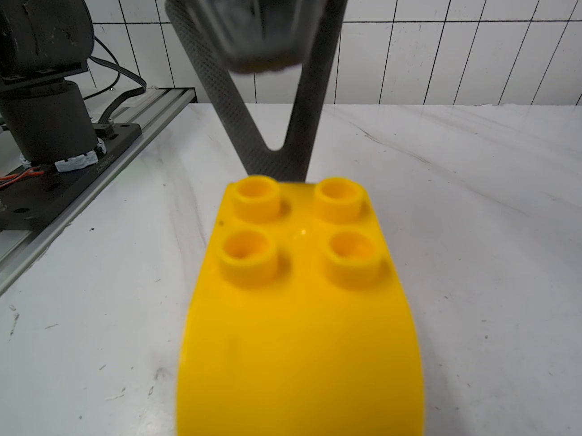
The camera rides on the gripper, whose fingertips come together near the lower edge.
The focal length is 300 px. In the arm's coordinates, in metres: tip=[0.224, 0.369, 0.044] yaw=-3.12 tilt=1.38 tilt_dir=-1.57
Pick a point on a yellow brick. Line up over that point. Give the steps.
Yellow brick: at (303, 270)
Where the gripper would land: (294, 429)
Gap right in the image ≈ -0.003 m
Gap up in the image ≈ -0.005 m (measured parallel to the ground, though from here the point appears above the landing spot)
Image right, in the arm's axes = (cos(yaw), sin(yaw)) = (cos(-3.12), sin(-3.12)) = (-1.000, -0.022)
Image up, in the arm's axes = (-sin(yaw), cos(yaw)) = (0.022, -1.000)
Move = gap right × image right + gap up × image up = -0.003 × (-1.000, -0.022) + (-0.005) × (0.022, -1.000) = (0.003, 0.005) m
New position = tip + move = (0.224, 0.369) + (0.003, 0.005) = (0.227, 0.374) m
Distance to move = √(0.003² + 0.005²) = 0.006 m
Already lined up (within 0.02 m)? 0.006 < 0.02, so yes
